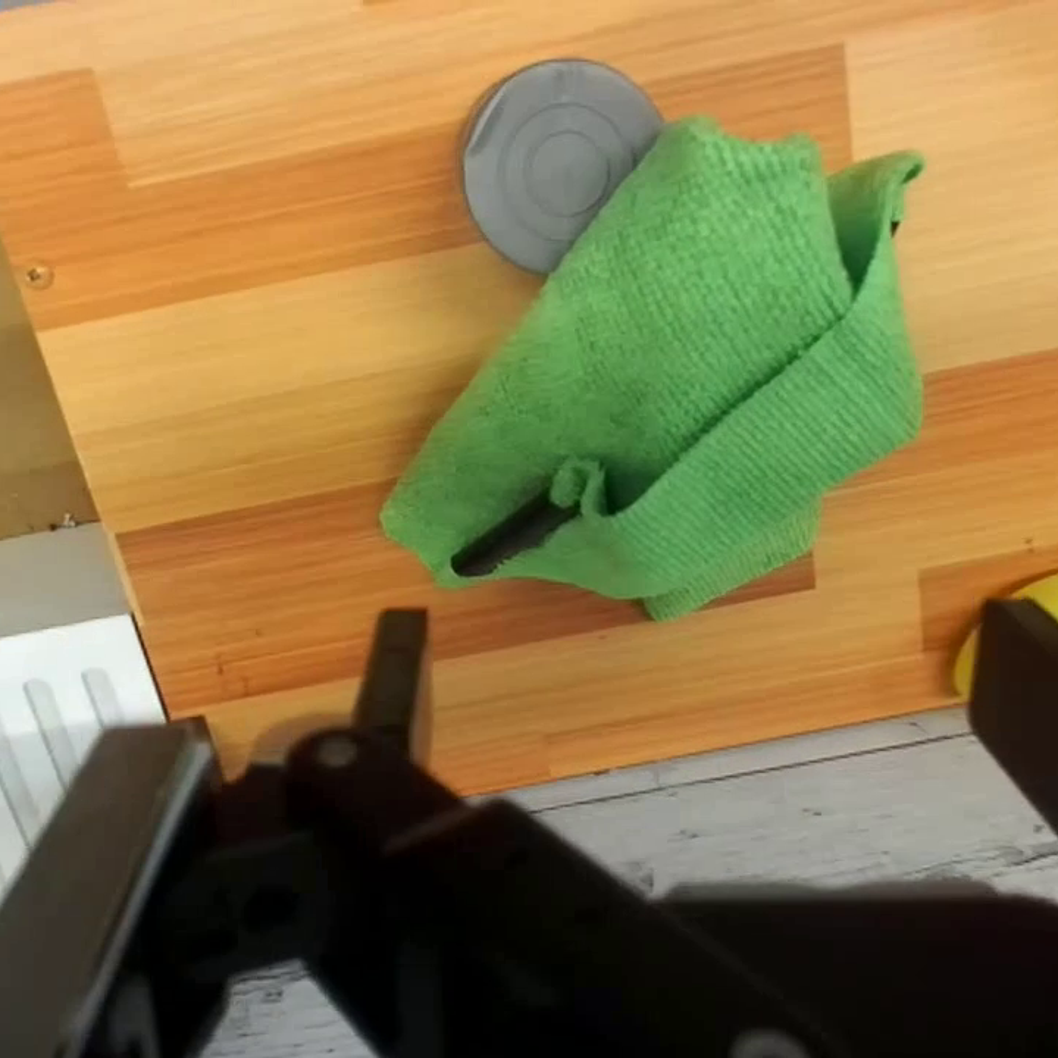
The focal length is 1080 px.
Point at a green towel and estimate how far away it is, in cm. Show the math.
Pixel: (694, 387)
Opposite edges: (553, 274), (831, 486)
Apparent size = √((831 - 553)² + (486 - 274)²) = 350 px
True size ≈ 7.9 cm
Depth = focal length · true size / apparent size = 1080 · 7.9 / 350 = 24.4 cm
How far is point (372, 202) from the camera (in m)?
0.28
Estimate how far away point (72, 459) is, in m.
0.40
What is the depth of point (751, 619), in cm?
32.8
